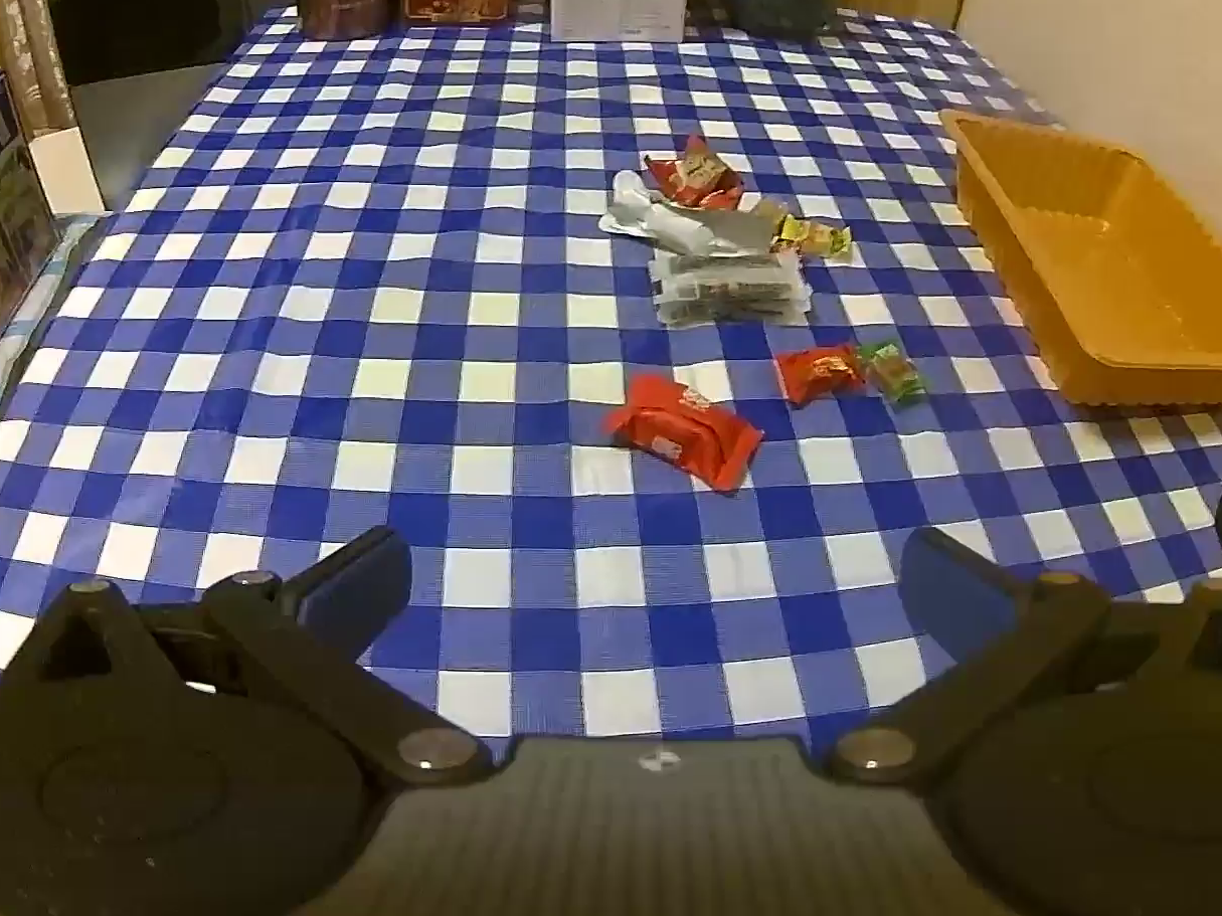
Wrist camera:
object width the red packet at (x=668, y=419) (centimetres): 3.4
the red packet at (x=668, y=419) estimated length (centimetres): 6.3
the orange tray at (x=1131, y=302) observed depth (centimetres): 47.8
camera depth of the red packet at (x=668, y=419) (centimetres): 34.0
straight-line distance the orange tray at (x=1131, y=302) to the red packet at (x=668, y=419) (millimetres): 382
